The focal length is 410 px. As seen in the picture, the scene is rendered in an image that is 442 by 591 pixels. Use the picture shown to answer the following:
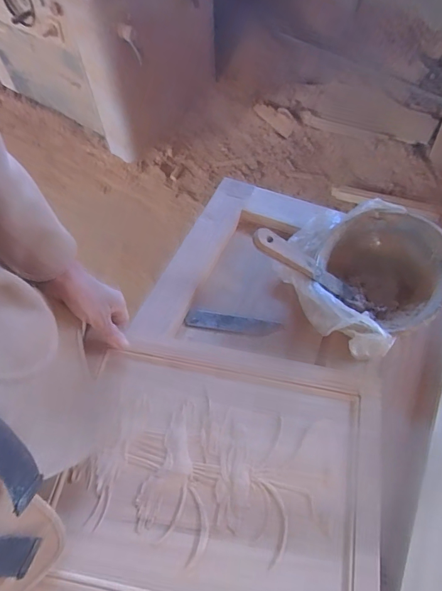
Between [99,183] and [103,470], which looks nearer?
[103,470]

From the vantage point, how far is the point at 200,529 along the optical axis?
16.63 inches

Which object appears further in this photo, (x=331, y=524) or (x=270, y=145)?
(x=270, y=145)

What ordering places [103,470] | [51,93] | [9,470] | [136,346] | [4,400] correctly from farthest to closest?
1. [51,93]
2. [136,346]
3. [103,470]
4. [4,400]
5. [9,470]

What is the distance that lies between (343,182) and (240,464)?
142.0cm

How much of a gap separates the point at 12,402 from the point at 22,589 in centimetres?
19.3

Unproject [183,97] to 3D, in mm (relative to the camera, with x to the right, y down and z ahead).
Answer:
(-160, -852, 1795)

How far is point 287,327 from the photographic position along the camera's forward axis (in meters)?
0.57

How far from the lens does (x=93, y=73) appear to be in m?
1.43

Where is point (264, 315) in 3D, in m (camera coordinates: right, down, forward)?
(0.062, 0.028, 0.580)

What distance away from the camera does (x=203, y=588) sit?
39.8cm

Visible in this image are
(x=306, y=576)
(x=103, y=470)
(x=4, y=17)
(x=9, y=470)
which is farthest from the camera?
(x=4, y=17)

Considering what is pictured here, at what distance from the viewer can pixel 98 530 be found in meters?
0.42

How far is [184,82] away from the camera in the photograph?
1.76 meters

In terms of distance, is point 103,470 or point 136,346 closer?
point 103,470

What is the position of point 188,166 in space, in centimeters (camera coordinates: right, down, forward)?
(-13.4, -53.4, 172.2)

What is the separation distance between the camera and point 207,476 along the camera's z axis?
45.1 cm

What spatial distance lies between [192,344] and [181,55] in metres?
1.52

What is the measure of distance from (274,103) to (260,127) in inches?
4.84

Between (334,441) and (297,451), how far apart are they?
1.83 inches

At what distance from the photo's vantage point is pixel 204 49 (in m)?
1.67

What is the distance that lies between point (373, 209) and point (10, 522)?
54.2 cm

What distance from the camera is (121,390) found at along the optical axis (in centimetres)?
50.1
